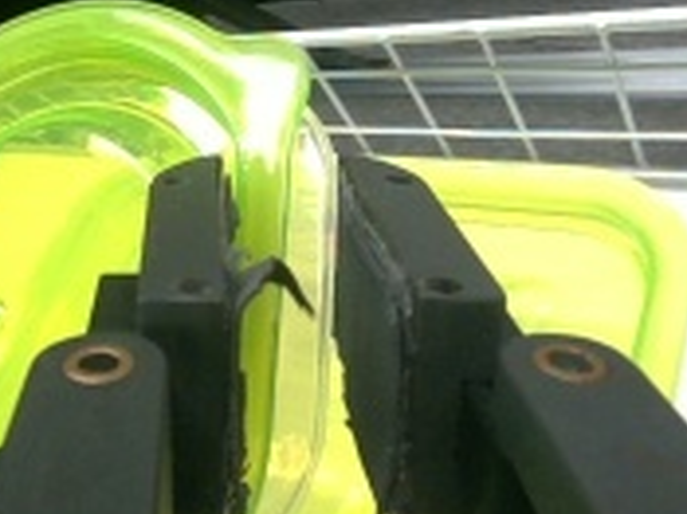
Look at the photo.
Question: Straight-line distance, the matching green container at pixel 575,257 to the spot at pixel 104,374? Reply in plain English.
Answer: Looks like 11.4 cm.

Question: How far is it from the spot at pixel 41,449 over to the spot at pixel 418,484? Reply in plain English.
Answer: Around 3.7 cm, point to point.

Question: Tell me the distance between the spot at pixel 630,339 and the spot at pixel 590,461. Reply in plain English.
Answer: Around 8.9 cm.

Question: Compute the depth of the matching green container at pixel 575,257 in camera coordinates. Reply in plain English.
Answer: 16.7 cm.

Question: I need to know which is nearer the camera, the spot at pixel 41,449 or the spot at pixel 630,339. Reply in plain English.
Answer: The spot at pixel 41,449 is closer to the camera.

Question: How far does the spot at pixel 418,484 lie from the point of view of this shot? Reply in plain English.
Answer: I'd estimate 8.5 cm.

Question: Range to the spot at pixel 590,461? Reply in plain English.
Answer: It's about 6.6 cm away.

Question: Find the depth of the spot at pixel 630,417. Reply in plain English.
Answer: Roughly 7.1 cm.

